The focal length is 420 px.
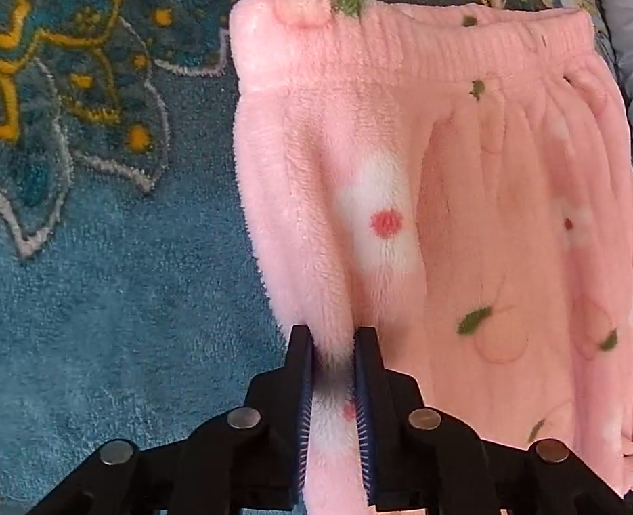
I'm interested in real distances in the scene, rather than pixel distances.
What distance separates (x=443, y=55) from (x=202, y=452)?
0.164 m

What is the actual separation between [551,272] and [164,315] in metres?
0.190

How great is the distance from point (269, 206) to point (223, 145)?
0.083 feet

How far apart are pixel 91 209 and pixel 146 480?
69 mm

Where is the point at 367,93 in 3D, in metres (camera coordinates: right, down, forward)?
(0.016, -0.053, 0.126)

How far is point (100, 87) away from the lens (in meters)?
0.097

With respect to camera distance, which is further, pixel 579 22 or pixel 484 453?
pixel 579 22

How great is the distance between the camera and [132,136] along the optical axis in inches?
4.09

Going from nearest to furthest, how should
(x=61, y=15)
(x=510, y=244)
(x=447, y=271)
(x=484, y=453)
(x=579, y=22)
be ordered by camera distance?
1. (x=484, y=453)
2. (x=61, y=15)
3. (x=447, y=271)
4. (x=510, y=244)
5. (x=579, y=22)

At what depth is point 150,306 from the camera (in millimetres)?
107

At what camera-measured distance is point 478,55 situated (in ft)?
0.544

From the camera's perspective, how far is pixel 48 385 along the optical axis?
9.1 centimetres

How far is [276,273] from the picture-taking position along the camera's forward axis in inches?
4.59

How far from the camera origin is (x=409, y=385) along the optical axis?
90mm

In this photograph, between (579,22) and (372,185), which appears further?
(579,22)

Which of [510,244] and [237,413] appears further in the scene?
[510,244]

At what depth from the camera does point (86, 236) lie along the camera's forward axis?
3.83 inches

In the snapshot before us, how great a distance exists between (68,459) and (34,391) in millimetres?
22

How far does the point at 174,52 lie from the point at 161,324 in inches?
3.18

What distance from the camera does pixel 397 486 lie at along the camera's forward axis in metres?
0.066

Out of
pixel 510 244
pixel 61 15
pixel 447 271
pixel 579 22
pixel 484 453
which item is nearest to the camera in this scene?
pixel 484 453

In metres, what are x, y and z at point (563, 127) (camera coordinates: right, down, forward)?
(0.145, -0.074, 0.203)

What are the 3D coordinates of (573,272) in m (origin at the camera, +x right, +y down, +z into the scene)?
(0.150, 0.011, 0.209)
